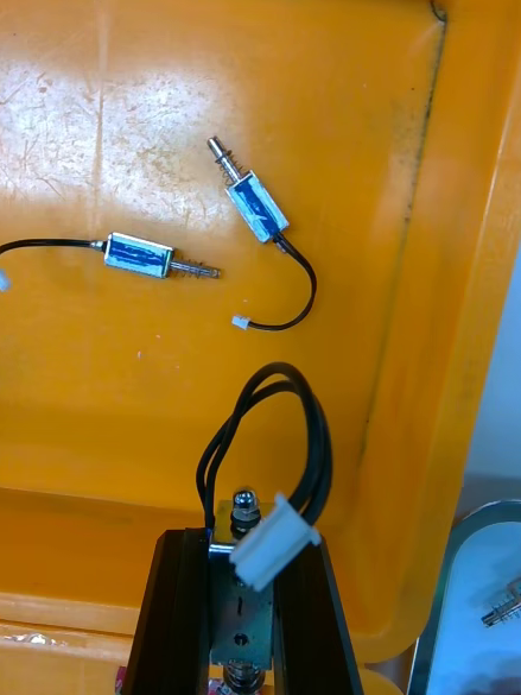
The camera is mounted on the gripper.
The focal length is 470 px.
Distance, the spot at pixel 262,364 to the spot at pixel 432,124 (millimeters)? ~140mm.
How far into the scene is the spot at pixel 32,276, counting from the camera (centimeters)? ~23.0cm.
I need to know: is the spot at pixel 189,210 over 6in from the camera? Yes.
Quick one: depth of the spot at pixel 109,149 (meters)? ~0.215m.
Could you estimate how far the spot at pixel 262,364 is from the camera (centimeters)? ~24.5cm.
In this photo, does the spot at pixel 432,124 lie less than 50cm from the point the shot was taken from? Yes.
